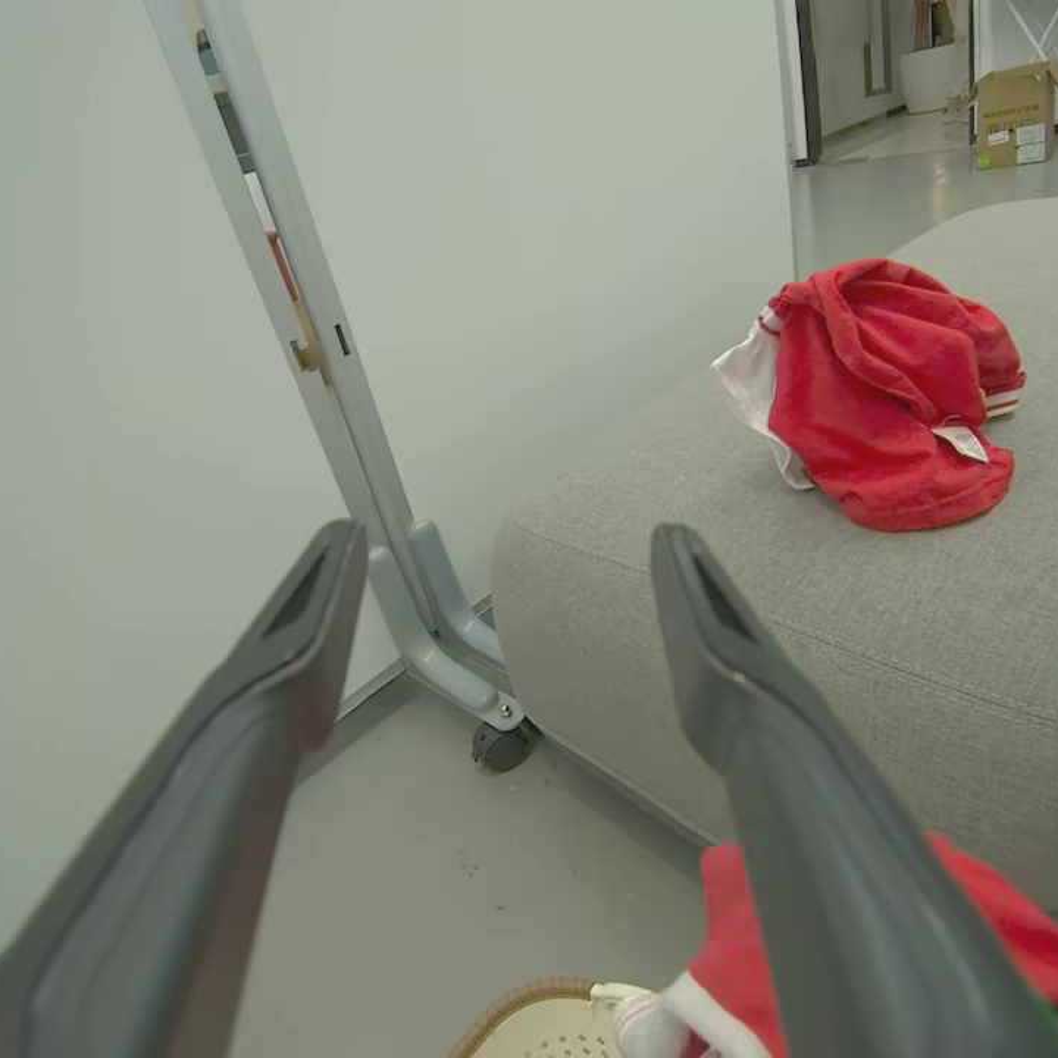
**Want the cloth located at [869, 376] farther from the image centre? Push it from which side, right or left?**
left

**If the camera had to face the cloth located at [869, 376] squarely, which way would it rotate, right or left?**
right

